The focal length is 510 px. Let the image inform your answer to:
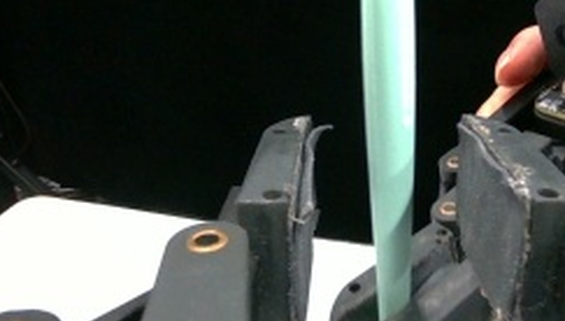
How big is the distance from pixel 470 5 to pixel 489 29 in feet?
0.213

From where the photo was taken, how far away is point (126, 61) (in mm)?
1259

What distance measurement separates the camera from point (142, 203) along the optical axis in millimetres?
1450

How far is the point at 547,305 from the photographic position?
0.071 metres

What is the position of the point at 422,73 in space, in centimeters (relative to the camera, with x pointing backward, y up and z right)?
(-109.1, 19.5, 31.3)

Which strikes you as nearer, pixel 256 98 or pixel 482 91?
pixel 482 91

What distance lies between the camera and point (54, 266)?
525 millimetres

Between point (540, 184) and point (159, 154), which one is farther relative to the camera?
point (159, 154)

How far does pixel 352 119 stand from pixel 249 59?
0.278 metres

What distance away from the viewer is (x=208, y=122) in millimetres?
1281

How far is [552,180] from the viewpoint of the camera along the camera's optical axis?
7.3 centimetres

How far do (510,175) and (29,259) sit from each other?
54.8 cm

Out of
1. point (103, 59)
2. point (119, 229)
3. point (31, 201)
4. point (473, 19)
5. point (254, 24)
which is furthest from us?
point (103, 59)

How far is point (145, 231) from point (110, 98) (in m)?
0.835

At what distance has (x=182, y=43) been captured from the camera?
120.2 centimetres

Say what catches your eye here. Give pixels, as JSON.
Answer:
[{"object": "green spatula", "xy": [389, 75]}]

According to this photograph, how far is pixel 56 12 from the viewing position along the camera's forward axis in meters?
1.241

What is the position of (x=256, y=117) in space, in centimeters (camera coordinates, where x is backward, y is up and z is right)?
(-124.2, 10.7, -5.9)
